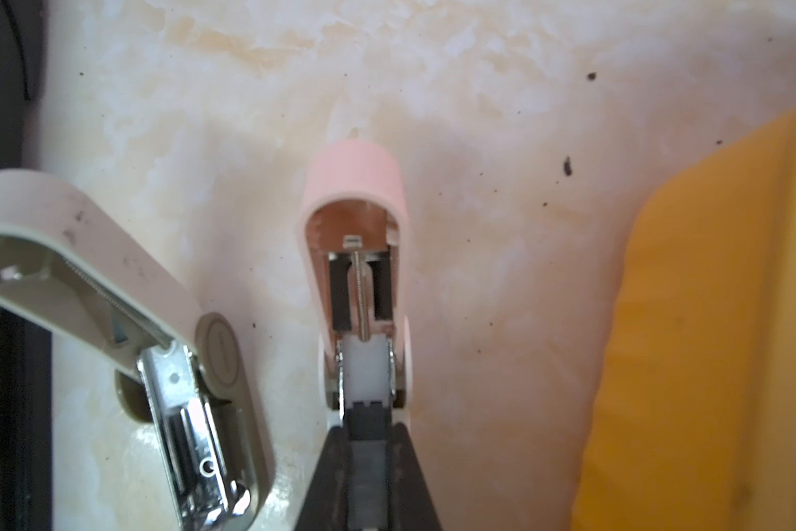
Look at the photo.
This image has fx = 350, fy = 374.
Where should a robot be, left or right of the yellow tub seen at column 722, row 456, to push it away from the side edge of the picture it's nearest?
Right.

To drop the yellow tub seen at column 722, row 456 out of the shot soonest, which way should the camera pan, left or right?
Left.

